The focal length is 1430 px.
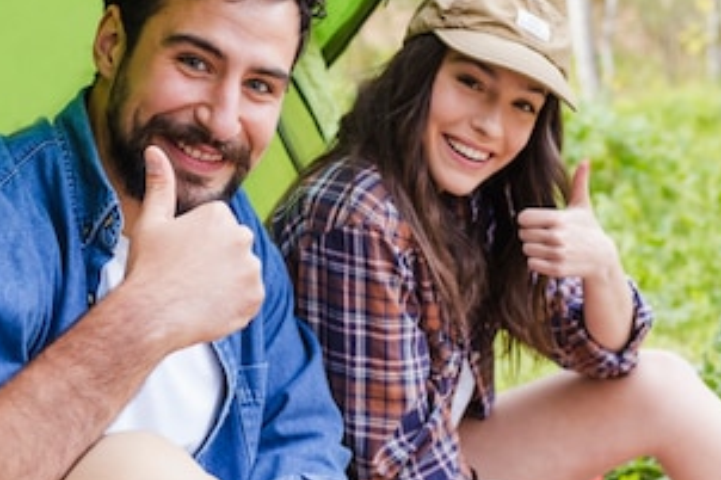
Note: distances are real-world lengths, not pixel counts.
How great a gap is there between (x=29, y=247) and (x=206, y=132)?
27 cm

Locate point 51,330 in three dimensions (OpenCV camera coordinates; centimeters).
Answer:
(-35, 10, 162)

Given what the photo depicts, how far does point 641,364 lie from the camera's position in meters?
2.29

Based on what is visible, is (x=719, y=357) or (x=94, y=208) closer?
(x=94, y=208)

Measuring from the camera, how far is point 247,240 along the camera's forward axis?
161 centimetres

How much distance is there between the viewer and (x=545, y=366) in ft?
12.8

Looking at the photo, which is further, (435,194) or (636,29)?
(636,29)

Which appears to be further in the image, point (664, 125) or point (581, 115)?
point (664, 125)

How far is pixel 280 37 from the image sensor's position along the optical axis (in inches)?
69.1

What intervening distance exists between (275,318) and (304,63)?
2.32ft

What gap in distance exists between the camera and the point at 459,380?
217 cm

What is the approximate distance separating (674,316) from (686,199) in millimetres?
1247

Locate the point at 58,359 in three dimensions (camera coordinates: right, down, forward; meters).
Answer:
(-0.31, 0.12, 1.47)

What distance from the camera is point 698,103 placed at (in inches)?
296

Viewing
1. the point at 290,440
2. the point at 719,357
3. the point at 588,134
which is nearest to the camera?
the point at 290,440

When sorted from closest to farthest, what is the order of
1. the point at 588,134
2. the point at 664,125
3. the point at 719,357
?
the point at 719,357 < the point at 588,134 < the point at 664,125

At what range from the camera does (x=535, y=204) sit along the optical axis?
226cm

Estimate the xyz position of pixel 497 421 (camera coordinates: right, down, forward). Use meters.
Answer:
(0.22, 0.29, 2.31)

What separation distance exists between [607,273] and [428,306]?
32 centimetres

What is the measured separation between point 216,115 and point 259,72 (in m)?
0.08

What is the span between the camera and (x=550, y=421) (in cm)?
230

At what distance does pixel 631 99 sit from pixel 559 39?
21.5 ft

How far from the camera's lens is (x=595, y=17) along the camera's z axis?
47.2ft
